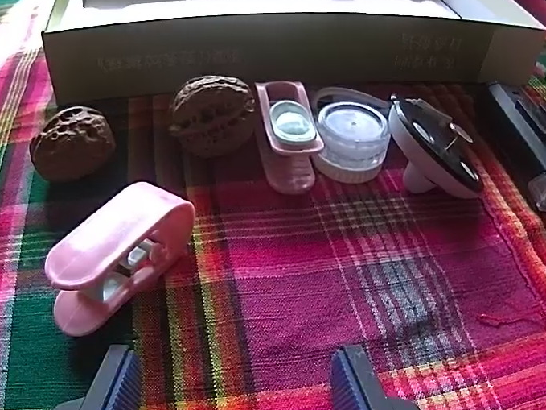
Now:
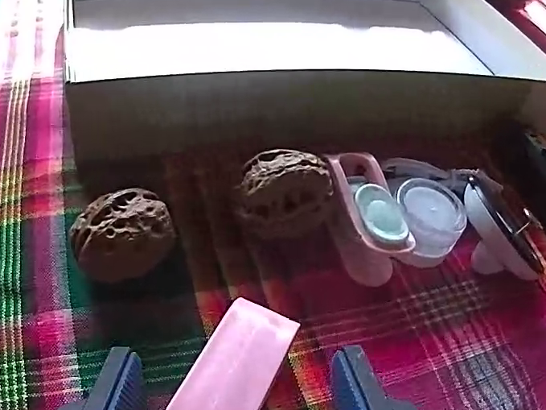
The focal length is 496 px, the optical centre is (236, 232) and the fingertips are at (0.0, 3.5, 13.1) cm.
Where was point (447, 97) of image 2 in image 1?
[402, 42]
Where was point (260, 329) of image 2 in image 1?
[145, 200]
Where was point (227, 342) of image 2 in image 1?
[116, 206]
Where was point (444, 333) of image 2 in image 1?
[358, 238]
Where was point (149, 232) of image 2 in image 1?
[84, 135]
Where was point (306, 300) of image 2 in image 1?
[221, 201]
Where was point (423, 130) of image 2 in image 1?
[380, 75]
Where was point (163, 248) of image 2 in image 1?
[100, 152]
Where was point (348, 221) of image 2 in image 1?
[263, 133]
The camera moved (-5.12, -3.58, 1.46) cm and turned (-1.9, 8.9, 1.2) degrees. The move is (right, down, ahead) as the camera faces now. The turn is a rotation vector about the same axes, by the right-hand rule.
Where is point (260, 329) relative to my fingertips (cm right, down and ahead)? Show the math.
Match in image 1: (145, 200)
Lens distortion: small
With the camera's turn undone = (145, 200) rotated by (1.9, -8.9, -1.2) degrees = (61, 185)
Parallax in x = 61 - 260 = -199 px
Pixels from centre = 61 - 236 = -175 px
Depth = (focal length · move right - pixels from centre · move ahead) / parallax = (496 · (-5.12) - (-175) · 1.46) / (-199) = (-2539.52 - (-255.5)) / (-199) = -2284.02 / (-199) = 11.5 cm
Right of the camera = (x - centre x) · depth / focal length = (260 - 236) · 11.5 / 496 = 0.6 cm
Down from the camera = (y - centre y) · depth / focal length = (329 - 232) · 11.5 / 496 = 2.2 cm
Offset = (right, down, depth) - fingertips = (0.6, 2.2, 11.5) - (0.0, 3.5, 13.1) = (0.6, -1.3, -1.6) cm
Between the fingers? maybe
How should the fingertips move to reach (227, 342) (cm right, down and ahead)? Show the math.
Match in image 1: (116, 206)
Lens distortion: small
With the camera's turn undone = (116, 206) rotated by (1.9, -8.9, -1.2) degrees = (29, 191)
Parallax in x = 29 - 227 = -198 px
Pixels from centre = 29 - 236 = -207 px
Depth = (focal length · move right - pixels from centre · move ahead) / parallax = (496 · (-5.12) - (-207) · 1.46) / (-198) = (-2539.52 - (-302.22)) / (-198) = -2237.3 / (-198) = 11.3 cm
Right of the camera = (x - centre x) · depth / focal length = (227 - 236) · 11.3 / 496 = -0.2 cm
Down from the camera = (y - centre y) · depth / focal length = (342 - 232) · 11.3 / 496 = 2.5 cm
Offset = (right, down, depth) - fingertips = (-0.2, 2.5, 11.3) - (0.0, 3.5, 13.1) = (-0.2, -1.0, -1.8) cm
Between the fingers? maybe
